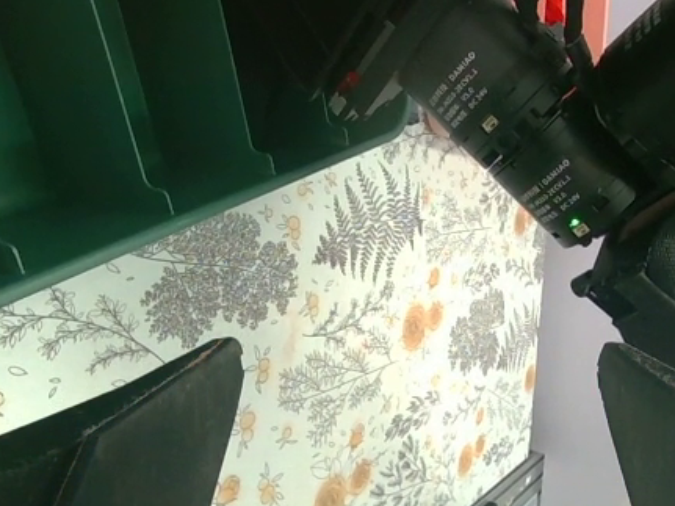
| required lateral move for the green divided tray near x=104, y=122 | left |
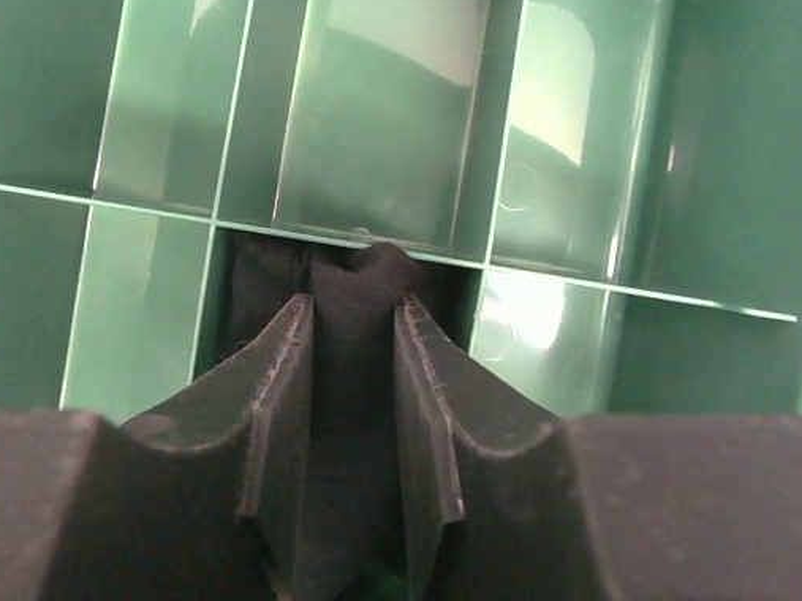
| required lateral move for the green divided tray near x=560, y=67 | right |
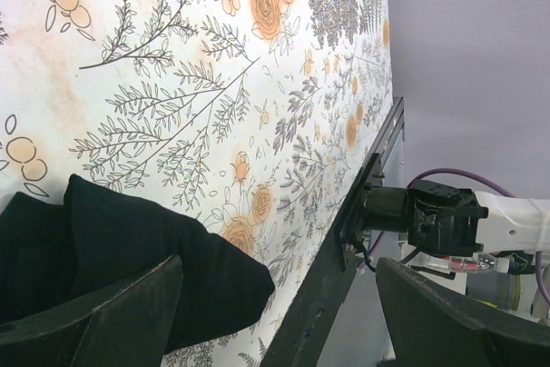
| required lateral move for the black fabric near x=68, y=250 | left |
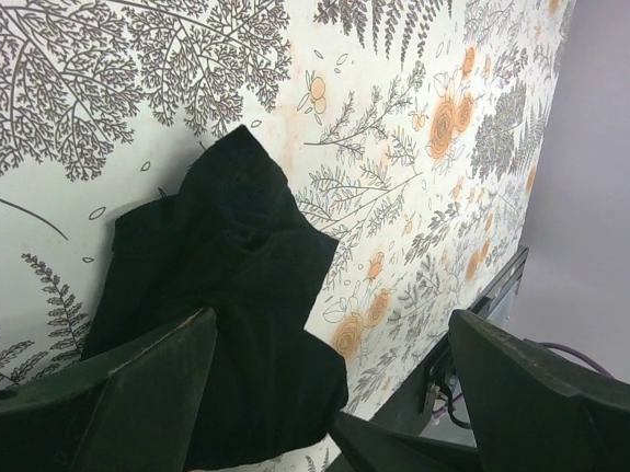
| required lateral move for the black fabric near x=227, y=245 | left |
